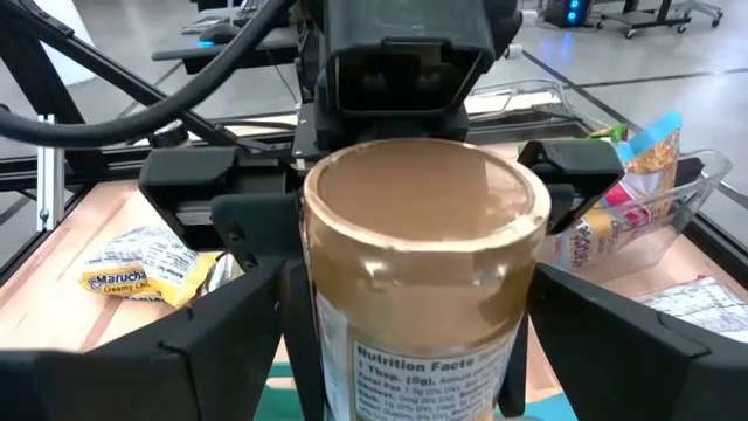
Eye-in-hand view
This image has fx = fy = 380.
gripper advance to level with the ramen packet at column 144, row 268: 8.3in.
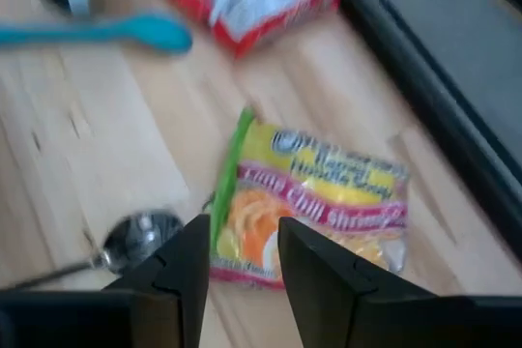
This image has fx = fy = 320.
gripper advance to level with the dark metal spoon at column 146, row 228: 2.9in.
